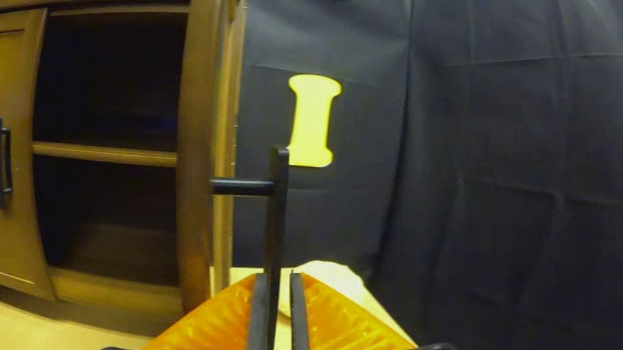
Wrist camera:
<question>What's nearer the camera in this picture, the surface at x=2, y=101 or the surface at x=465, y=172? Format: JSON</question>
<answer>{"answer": "surface at x=2, y=101"}</answer>
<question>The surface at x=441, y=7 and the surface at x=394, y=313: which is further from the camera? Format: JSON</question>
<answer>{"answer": "surface at x=394, y=313"}</answer>
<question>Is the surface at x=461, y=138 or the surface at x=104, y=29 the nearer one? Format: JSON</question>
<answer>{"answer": "surface at x=104, y=29"}</answer>
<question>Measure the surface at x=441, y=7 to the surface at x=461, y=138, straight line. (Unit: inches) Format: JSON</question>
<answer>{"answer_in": 20.4}</answer>
